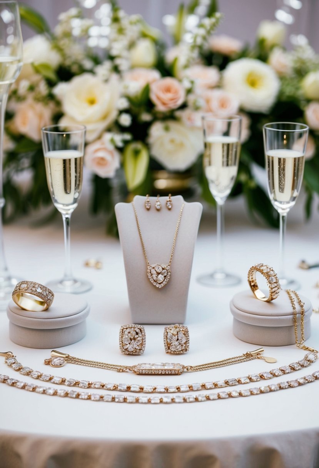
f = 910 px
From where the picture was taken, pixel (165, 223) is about 0.740 meters away.
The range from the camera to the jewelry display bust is 0.728 meters.
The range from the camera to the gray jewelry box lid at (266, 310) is 0.674 meters.
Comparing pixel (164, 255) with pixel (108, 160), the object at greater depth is pixel (108, 160).
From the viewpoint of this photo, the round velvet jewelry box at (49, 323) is 0.670 meters away.
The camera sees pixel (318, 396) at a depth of 0.614 meters.
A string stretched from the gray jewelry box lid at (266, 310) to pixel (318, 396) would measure 0.085 meters.
